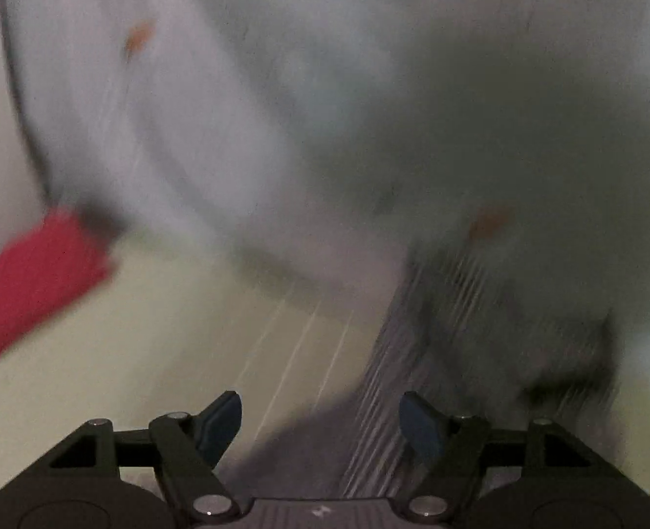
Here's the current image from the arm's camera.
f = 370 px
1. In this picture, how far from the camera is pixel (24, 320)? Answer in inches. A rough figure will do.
Around 12 in.
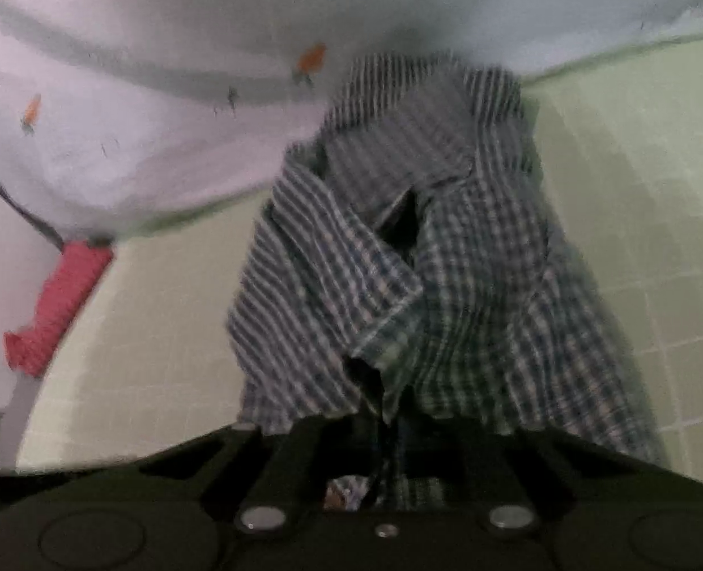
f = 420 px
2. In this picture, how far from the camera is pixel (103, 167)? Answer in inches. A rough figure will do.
Around 22 in.
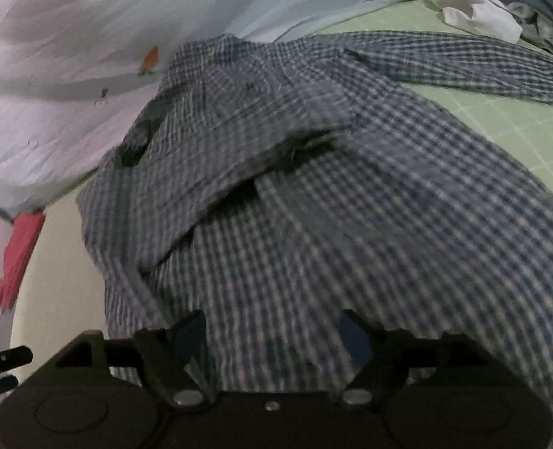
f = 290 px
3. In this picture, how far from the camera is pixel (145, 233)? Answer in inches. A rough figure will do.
Around 11 in.
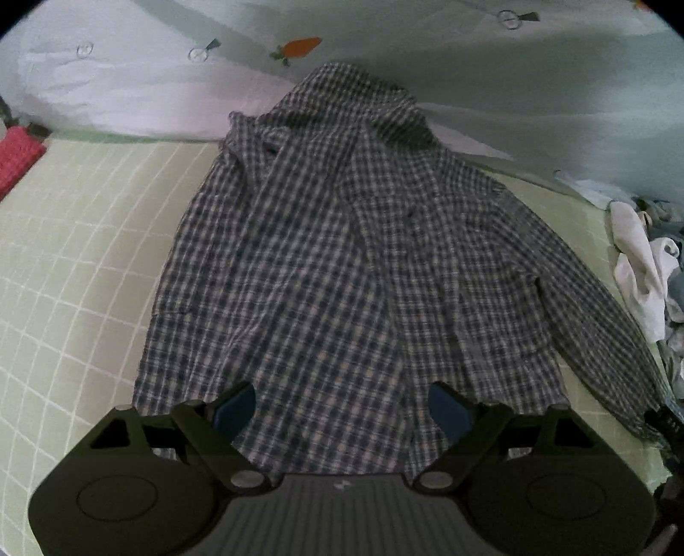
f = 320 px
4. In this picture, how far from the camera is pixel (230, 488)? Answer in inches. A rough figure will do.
Around 2 in.
